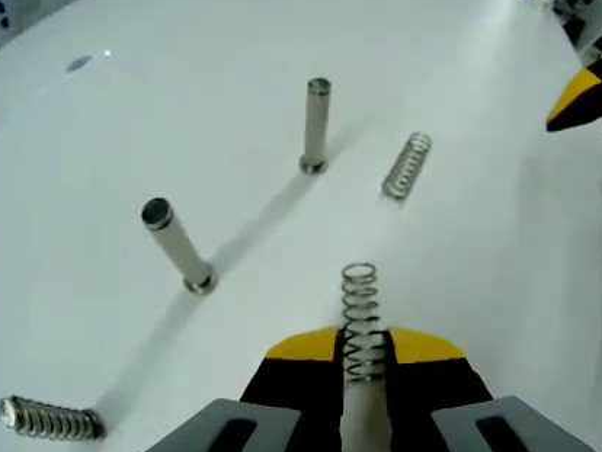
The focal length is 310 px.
How far off is the point at (351, 77) from whoever took this picture? 9.4 in.
Which is farther from the spot the photo was taken from, the point at (483, 252) or the point at (438, 162)? The point at (438, 162).
How far into the scene is the point at (388, 140), counting from the camera? 7.7 in.
